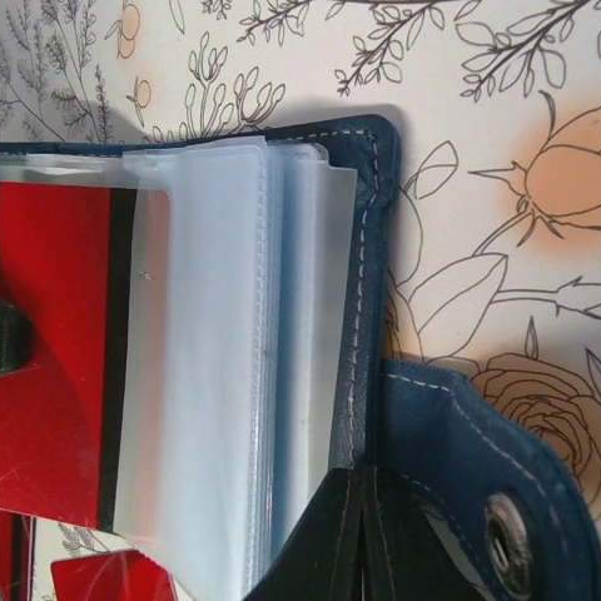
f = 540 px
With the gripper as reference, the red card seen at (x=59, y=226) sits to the left.
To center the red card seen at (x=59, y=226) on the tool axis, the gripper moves 7.8 cm left and 3.3 cm up.
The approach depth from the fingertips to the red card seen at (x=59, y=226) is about 5.4 cm.
